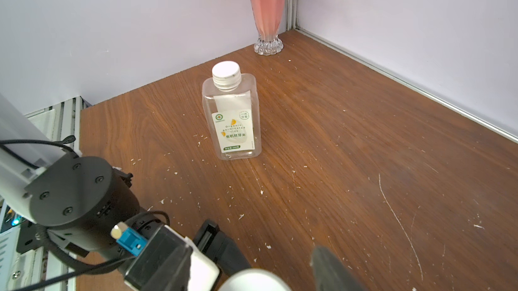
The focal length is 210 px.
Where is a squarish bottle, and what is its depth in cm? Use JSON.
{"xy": [230, 101], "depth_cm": 30.4}
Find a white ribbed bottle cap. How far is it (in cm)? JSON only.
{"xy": [226, 69], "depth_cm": 30.1}
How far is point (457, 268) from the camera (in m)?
0.26
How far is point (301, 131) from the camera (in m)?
0.44
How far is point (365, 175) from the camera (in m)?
0.36
